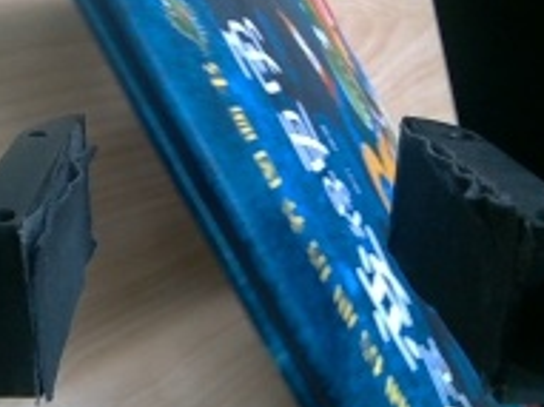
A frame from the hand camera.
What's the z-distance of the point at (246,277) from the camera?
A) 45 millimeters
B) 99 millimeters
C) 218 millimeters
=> B) 99 millimeters
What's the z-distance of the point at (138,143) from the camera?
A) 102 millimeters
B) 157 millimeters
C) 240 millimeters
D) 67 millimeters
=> C) 240 millimeters
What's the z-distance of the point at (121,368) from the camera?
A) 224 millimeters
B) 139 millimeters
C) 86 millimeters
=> A) 224 millimeters
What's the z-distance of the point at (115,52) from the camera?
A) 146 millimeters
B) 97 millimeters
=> B) 97 millimeters
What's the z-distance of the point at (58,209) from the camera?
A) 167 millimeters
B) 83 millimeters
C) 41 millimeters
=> B) 83 millimeters
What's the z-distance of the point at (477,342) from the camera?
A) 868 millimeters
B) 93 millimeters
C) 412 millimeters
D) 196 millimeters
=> B) 93 millimeters
